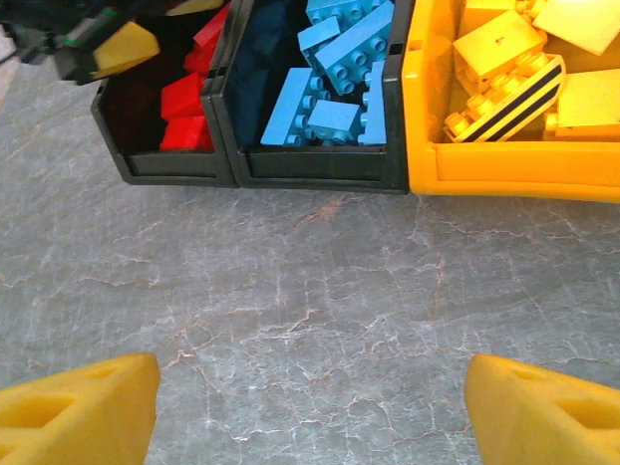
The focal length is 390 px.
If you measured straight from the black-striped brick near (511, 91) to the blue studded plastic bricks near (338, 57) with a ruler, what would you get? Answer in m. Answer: About 0.119 m, straight-line.
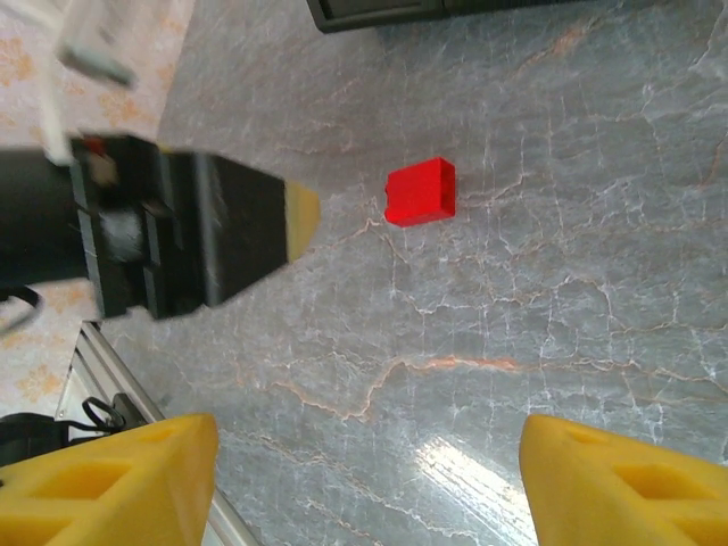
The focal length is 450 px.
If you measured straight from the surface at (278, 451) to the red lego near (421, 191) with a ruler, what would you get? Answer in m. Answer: About 0.211 m, straight-line.
